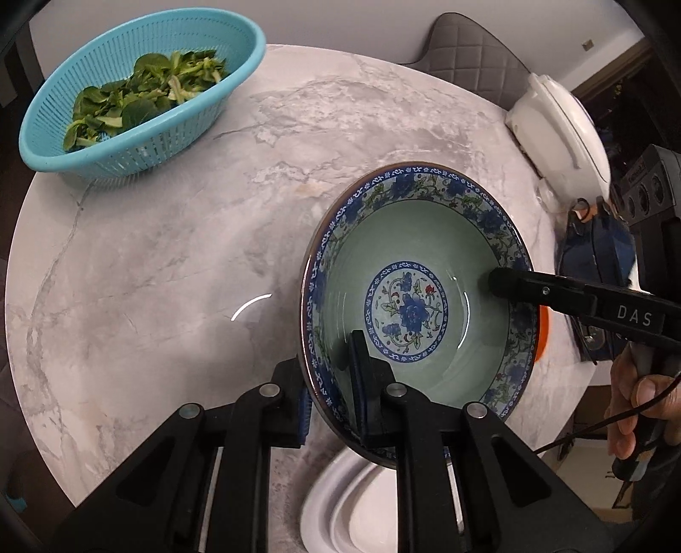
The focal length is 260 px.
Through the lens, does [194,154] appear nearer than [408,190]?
No

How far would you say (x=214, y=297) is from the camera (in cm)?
19.1

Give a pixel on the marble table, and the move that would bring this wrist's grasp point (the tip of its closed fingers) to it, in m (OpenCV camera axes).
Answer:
(170,255), offset (-0.132, -0.050, 0.055)

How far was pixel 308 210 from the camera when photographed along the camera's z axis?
0.235 meters

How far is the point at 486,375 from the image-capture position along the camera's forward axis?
132 mm

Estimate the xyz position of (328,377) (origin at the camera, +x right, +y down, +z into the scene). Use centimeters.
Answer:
(-0.2, 3.8, 9.2)

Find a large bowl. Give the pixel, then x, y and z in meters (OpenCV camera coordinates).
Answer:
[408,310], at (0.043, 0.021, 0.145)

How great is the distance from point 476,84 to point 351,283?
37.21 inches

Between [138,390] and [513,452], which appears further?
[138,390]

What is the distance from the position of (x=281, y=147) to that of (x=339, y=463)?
28.9 cm

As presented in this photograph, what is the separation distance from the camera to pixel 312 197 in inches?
9.41

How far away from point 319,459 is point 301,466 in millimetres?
16

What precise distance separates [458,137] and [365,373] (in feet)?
1.387

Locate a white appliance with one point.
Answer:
(566,132)

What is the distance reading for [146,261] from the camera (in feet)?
0.580

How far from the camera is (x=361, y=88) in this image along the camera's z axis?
30.9cm

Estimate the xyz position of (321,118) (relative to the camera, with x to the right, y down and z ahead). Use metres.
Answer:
(-0.014, -0.179, 0.268)

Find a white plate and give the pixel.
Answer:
(349, 510)

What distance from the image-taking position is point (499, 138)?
16.64 inches

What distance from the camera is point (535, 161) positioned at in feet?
1.411

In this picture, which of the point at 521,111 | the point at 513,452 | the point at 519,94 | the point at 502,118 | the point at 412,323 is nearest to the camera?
the point at 513,452

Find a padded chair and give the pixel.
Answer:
(468, 55)
